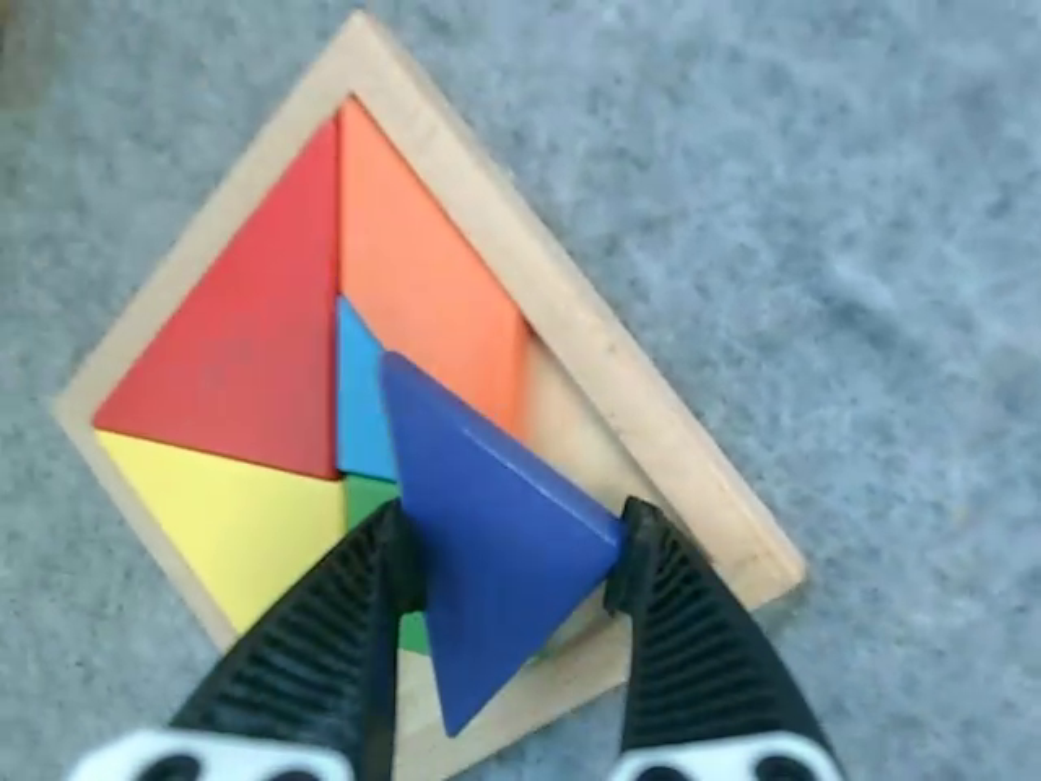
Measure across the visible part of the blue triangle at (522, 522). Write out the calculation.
Real size ~ 3.1 cm
Endpoints: (421, 543), (602, 507)
Apparent size = sqrt((602 - 421)**2 + (543 - 507)**2) = 185 px
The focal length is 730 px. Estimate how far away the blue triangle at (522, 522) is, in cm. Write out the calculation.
Depth = focal length * real size / apparent size = 730 * 3.1 / 185 = 12.2 cm
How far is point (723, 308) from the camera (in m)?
0.12
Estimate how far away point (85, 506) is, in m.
0.20
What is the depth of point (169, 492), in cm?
16.5
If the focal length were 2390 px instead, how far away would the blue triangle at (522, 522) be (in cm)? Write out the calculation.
Depth = focal length * real size / apparent size = 2390 * 3.1 / 185 = 40.0 cm
